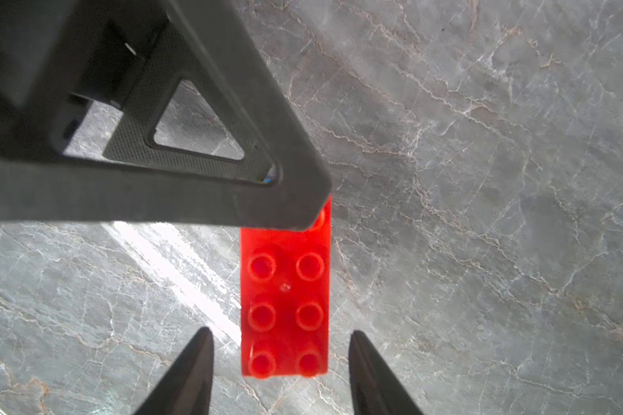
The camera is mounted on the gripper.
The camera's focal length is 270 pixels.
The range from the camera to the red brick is 3.4 inches.
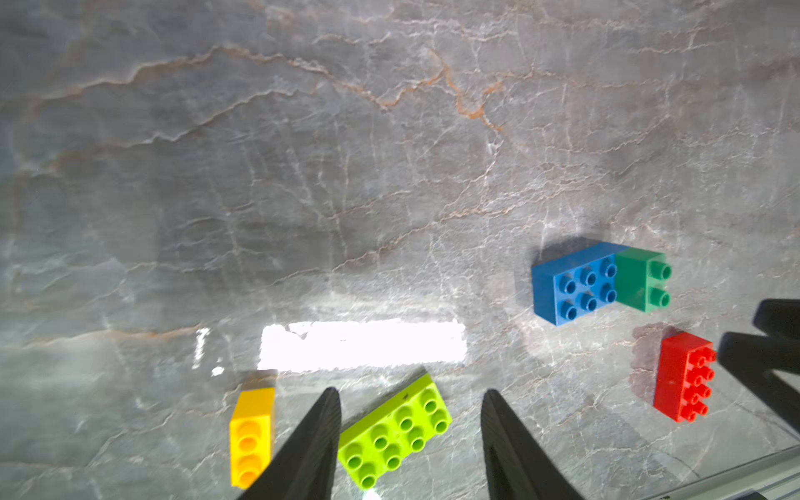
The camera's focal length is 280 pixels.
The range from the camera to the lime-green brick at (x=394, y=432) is 6.2 inches.
